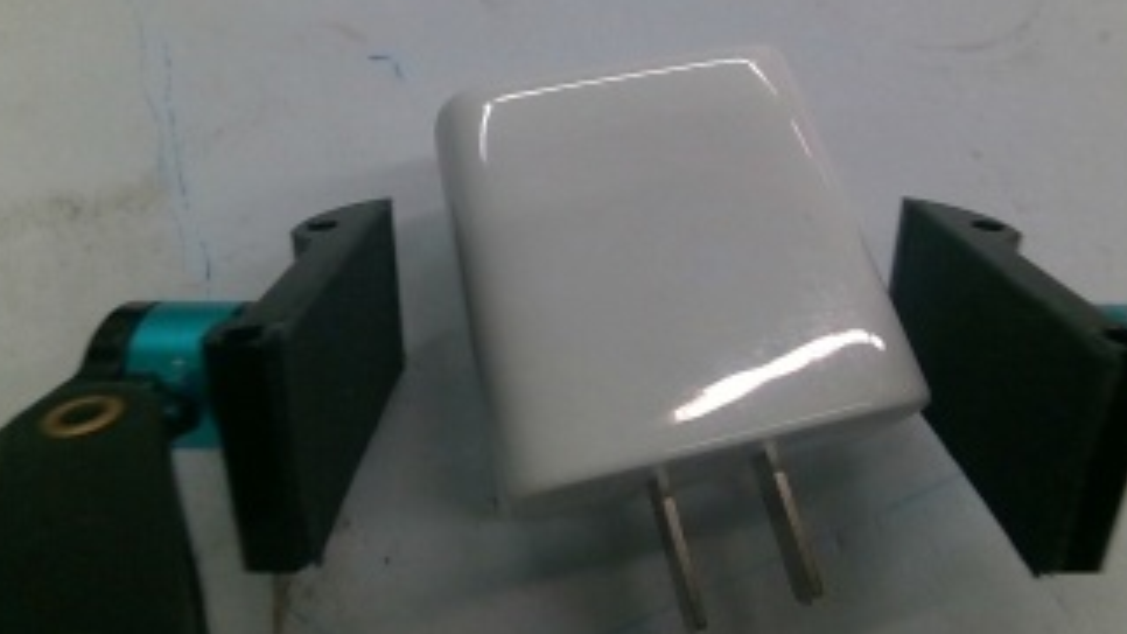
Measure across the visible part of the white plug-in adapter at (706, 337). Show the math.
True size ≈ 4.2 cm
Edges: (484, 379), (886, 304)
Size in the image = √((886 − 484)² + (379 − 304)²) = 409 px
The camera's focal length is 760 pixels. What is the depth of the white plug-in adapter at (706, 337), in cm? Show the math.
Distance from the camera = focal length × true size / size in the image = 760 × 4.2 / 409 = 7.8 cm
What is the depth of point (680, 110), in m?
0.092
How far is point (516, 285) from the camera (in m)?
0.081
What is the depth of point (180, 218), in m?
0.113
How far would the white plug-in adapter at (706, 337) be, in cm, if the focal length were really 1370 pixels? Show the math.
Distance from the camera = focal length × true size / size in the image = 1370 × 4.2 / 409 = 14.1 cm
